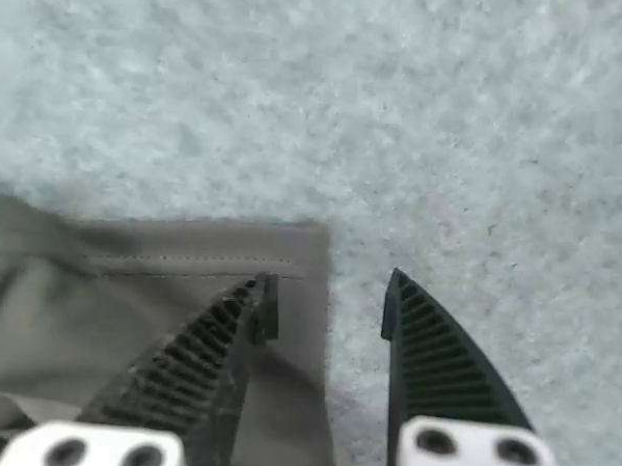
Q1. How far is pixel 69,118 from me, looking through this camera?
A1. 13.3 cm

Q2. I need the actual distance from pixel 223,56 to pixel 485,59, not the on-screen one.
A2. 7.3 cm

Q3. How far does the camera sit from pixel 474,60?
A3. 13.3 cm

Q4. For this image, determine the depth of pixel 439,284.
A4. 15.8 cm

